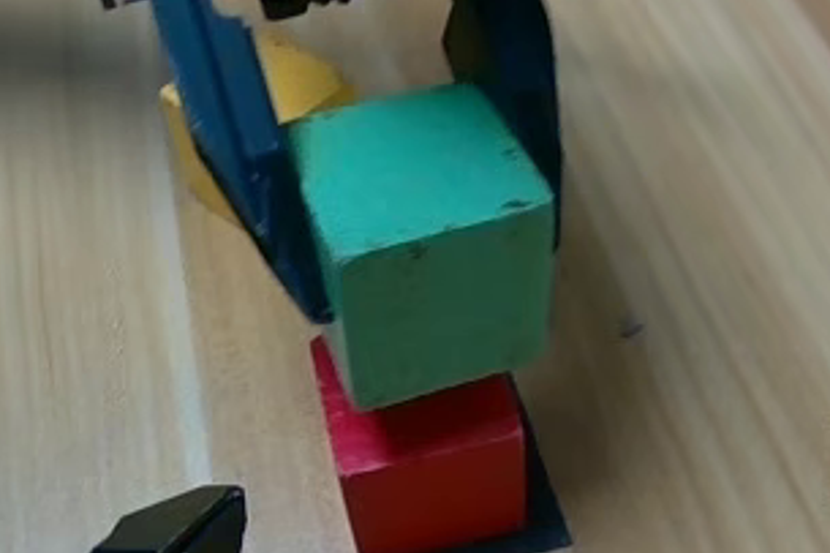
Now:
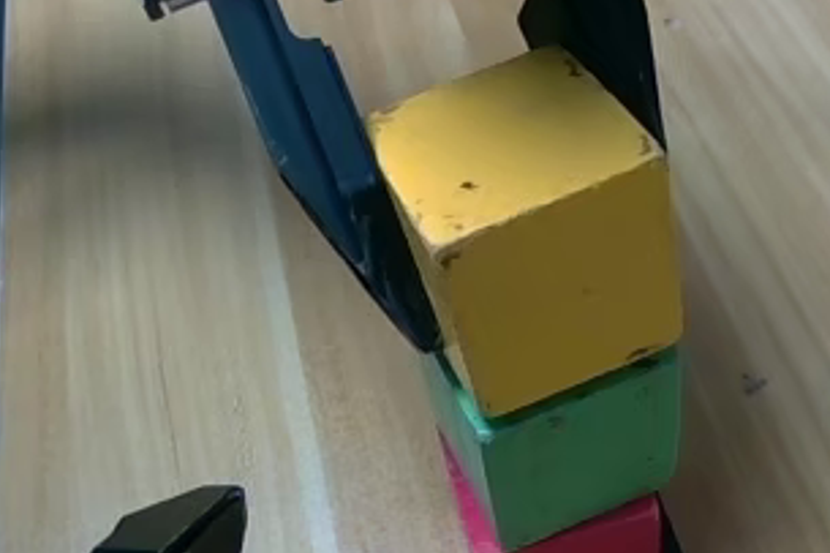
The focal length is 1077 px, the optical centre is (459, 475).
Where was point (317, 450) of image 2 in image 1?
[195, 375]
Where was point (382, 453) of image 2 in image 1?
[261, 380]
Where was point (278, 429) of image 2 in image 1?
[158, 352]
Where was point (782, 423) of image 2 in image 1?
[655, 366]
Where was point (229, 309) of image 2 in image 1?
[115, 233]
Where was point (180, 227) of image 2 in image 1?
[70, 150]
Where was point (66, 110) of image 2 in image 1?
out of view
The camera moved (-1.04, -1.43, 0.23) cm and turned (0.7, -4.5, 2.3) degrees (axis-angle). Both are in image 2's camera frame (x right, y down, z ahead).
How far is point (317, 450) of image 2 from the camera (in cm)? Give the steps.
Same point in image 1: (195, 375)
Lens distortion: small
Corrected for the turn = (195, 375) rotated by (-0.7, 4.5, -2.3) degrees = (280, 399)
Disparity in y = 399 − 450 = -51 px
Pixels from centre = 399 − 475 = -76 px
Depth = (focal length × move down − pixels from centre × move ahead) ÷ disparity = (1077 × (-1.43) − (-76) × 0.23) ÷ (-51) = (-1540.11 − (-17.48)) ÷ (-51) = -1522.63 ÷ (-51) = 29.9 cm
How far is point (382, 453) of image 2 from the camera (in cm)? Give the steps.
Same point in image 1: (261, 380)
Lens distortion: small
Corrected for the turn = (261, 380) rotated by (-0.7, 4.5, -2.3) degrees = (344, 400)
Disparity in y = 400 − 453 = -53 px
Pixels from centre = 400 − 475 = -75 px
Depth = (focal length × move down − pixels from centre × move ahead) ÷ disparity = (1077 × (-1.43) − (-75) × 0.23) ÷ (-53) = (-1540.11 − (-17.25)) ÷ (-53) = -1522.86 ÷ (-53) = 28.7 cm
